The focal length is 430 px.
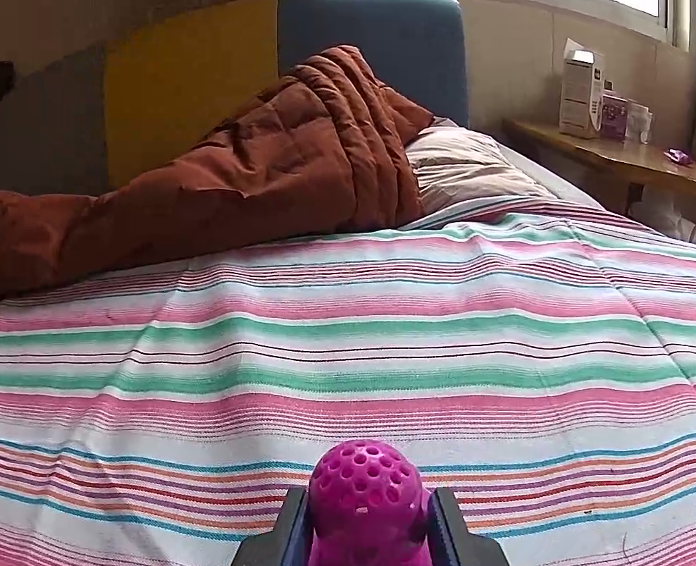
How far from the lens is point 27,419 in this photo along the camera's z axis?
186 mm

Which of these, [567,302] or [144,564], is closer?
[144,564]

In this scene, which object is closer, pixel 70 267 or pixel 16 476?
pixel 16 476

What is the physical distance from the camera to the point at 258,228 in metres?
0.351

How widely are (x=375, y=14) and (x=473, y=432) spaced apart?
2.858ft

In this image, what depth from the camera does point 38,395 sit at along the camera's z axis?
0.671 ft

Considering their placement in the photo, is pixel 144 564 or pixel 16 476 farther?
pixel 16 476

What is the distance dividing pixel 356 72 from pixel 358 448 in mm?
490

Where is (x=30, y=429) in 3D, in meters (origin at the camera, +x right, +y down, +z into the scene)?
(-0.175, 0.067, 0.179)

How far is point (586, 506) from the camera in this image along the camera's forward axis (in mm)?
130

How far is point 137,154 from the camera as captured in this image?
81.6 cm

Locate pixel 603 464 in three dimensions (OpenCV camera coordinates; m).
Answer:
(0.108, 0.071, 0.147)

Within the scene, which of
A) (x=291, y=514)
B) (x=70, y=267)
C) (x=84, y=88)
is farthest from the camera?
(x=84, y=88)

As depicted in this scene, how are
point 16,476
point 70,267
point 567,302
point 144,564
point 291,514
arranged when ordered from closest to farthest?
point 291,514 < point 144,564 < point 16,476 < point 567,302 < point 70,267

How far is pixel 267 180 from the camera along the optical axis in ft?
1.216

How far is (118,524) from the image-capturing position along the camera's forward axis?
0.133 metres

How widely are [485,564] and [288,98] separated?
47.7cm

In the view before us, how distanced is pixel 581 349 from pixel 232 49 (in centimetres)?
84.8

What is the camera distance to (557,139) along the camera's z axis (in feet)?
2.662

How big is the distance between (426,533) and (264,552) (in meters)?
0.044

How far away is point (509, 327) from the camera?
0.236 meters

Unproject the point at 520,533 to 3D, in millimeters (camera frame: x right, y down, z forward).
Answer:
(62, 86, 125)

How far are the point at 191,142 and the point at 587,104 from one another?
85.0 cm
